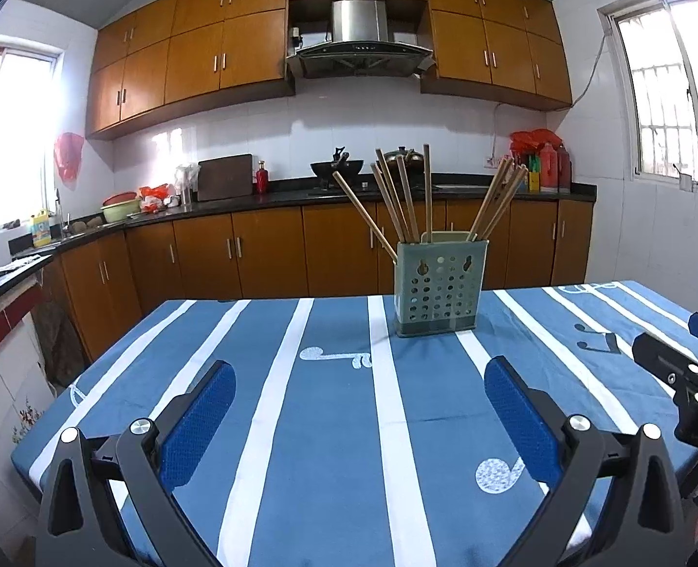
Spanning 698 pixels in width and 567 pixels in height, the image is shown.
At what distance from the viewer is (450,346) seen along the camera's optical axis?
0.40m

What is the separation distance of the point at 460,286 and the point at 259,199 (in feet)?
4.73

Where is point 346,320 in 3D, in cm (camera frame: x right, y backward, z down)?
(-0.5, -49.5, 6.2)

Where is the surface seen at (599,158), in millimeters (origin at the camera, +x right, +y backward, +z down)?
(1674, -1356, -829)

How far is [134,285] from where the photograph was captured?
5.061 ft

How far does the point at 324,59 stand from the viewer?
4.539ft

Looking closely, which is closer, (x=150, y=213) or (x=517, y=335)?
(x=517, y=335)

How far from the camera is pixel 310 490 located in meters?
0.20

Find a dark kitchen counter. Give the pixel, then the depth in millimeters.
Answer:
(284, 197), 1545 millimeters

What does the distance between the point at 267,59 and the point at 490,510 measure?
197.5cm

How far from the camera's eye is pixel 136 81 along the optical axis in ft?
4.22

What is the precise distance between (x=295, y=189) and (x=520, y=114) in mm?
1850

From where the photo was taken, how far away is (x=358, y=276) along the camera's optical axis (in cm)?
161.1

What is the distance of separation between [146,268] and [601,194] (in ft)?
9.69

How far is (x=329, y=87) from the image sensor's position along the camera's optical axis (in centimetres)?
174.5

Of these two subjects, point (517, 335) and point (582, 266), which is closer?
point (517, 335)

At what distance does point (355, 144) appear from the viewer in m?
1.88

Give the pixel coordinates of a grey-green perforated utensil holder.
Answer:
(437,290)

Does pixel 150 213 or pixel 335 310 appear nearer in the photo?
pixel 335 310
